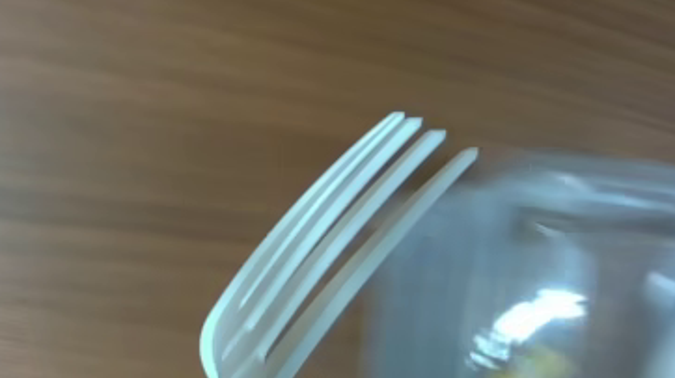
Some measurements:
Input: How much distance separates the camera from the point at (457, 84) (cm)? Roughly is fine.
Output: Around 31 cm.
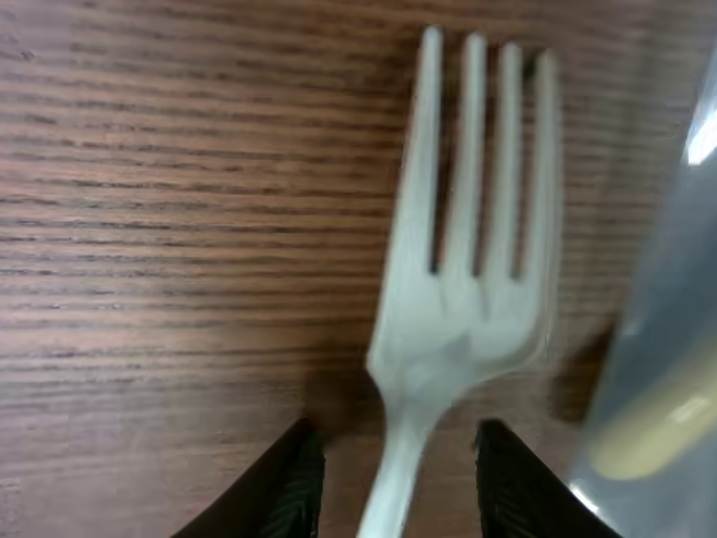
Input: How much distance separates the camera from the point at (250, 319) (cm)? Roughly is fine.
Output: Around 8 cm.
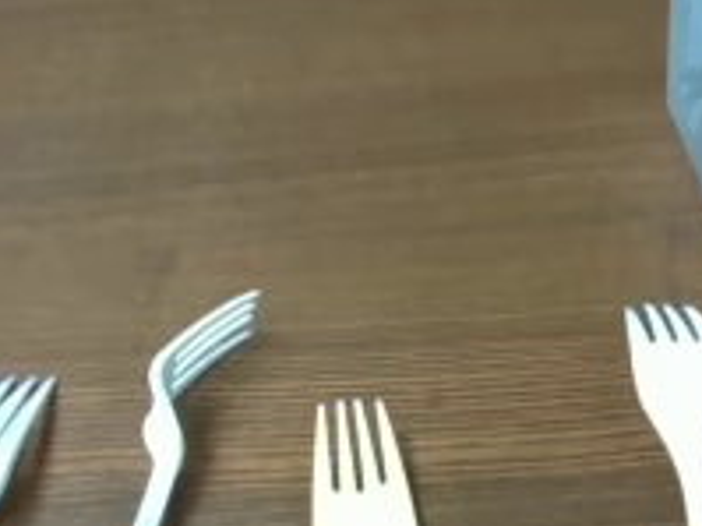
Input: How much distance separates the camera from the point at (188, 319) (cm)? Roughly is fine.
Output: Around 37 cm.
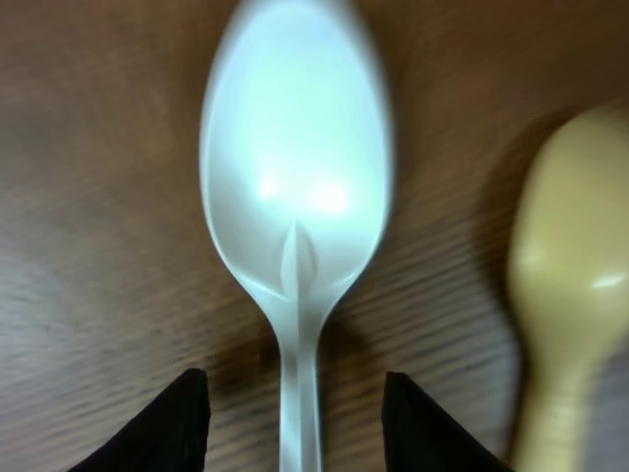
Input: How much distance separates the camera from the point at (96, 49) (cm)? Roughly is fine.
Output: Around 9 cm.
